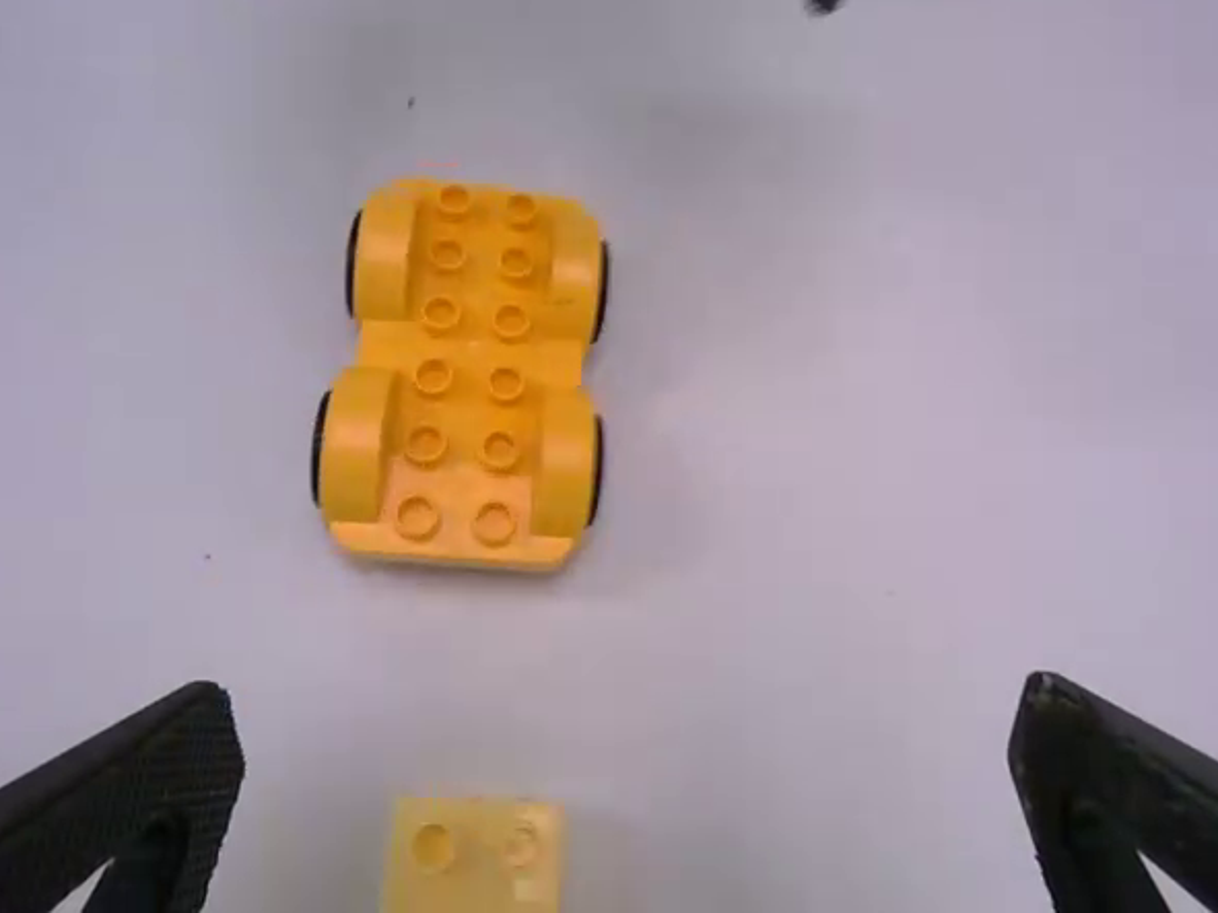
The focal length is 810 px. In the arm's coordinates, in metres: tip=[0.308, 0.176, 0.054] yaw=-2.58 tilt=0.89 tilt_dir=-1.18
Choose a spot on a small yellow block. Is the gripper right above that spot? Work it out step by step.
Small yellow block: pixel (475, 858)
Going straight down, the gripper lands at: (539, 755)
Offset right in the image: about -0.013 m
Offset up in the image: about -0.019 m
Image right, in the arm's axes = (cos(yaw), sin(yaw)) = (cos(-2.58), sin(-2.58)) = (-0.846, -0.533)
Image up, in the arm's axes = (-sin(yaw), cos(yaw)) = (0.533, -0.846)
Move = offset right * image right + offset up * image up = -0.013 * (-0.846, -0.533) + (-0.019) * (0.533, -0.846) = (0.001, 0.023) m
Target = tip + move = (0.308, 0.176) + (0.001, 0.023) = (0.309, 0.199) m
Length of the move = sqrt(0.001^2 + 0.023^2) = 0.023 m
Lined up (within 0.02 m)? 0.023 >= 0.02, so no
